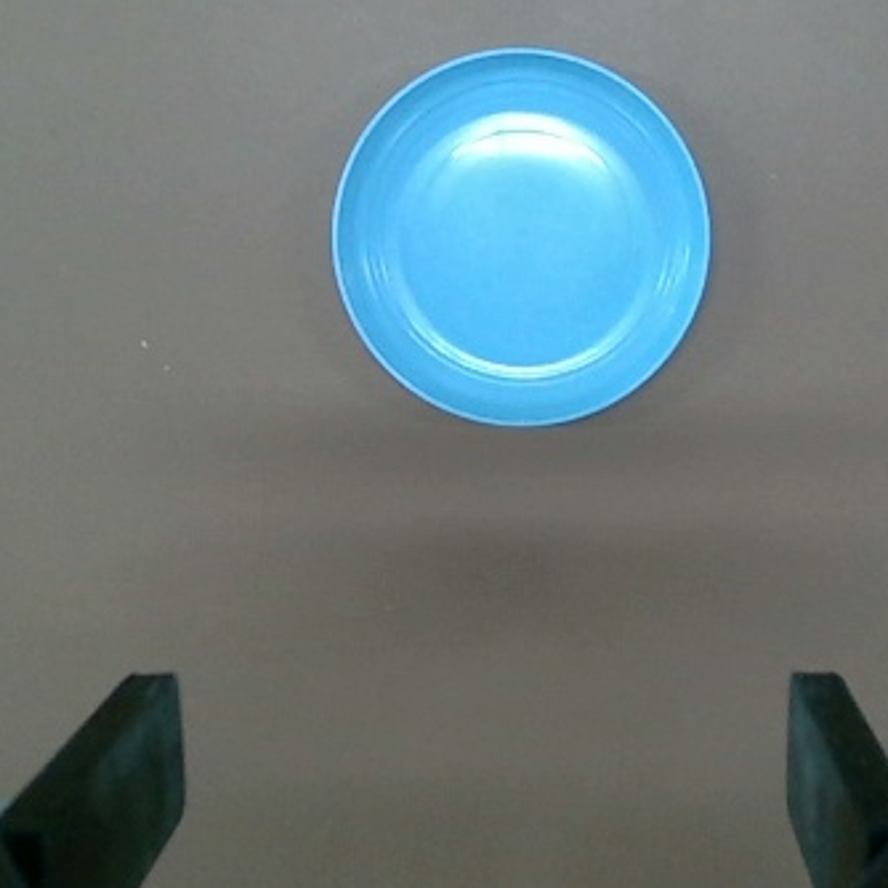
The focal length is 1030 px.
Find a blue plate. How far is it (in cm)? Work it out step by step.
Pixel: (519, 216)
Edge pixels: (333, 236), (708, 236)
Span in pixels = 708 − 333 = 375 px
Real span ≈ 19.6 cm
Depth = focal length × real span / span in pixels = 1030 × 19.6 / 375 = 53.8 cm
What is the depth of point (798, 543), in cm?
57.9
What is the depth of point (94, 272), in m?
0.568
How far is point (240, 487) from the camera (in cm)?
58.0
